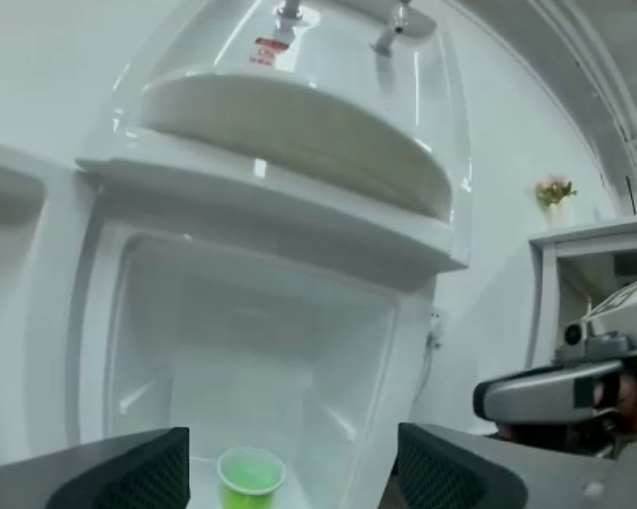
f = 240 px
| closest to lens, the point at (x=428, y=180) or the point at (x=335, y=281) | the point at (x=428, y=180) |
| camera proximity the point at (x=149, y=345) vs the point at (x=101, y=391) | the point at (x=101, y=391) |
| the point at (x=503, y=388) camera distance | 4.3 inches |
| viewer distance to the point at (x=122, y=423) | 5.0 inches |
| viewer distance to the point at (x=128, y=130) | 4.6 inches |
